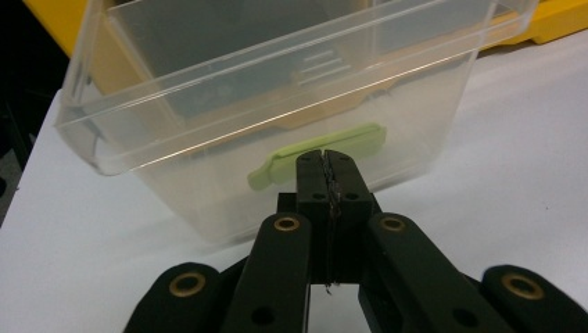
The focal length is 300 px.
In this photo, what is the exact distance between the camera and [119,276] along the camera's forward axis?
0.152 m

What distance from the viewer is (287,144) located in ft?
0.320

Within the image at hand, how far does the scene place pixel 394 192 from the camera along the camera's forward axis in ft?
0.513

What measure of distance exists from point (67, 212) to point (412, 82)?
20.6 cm

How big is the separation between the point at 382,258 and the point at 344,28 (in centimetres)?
5.2

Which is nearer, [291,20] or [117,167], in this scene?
[117,167]

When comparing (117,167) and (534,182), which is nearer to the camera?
(117,167)

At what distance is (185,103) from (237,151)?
3.7 cm

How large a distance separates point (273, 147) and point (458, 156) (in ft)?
0.378

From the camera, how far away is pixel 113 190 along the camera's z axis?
0.189 metres

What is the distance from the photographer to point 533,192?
0.473ft

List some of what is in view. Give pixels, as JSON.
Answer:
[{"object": "clear plastic drawer", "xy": [278, 139]}]

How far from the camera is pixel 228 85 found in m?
0.069

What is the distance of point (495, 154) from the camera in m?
0.161

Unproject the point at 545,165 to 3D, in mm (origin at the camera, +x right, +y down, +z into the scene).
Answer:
(128, -1, 152)

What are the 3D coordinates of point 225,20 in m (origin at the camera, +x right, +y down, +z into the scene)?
(-0.034, -0.073, 0.148)

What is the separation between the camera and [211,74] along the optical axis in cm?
6.7

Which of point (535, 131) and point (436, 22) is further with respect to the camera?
point (535, 131)
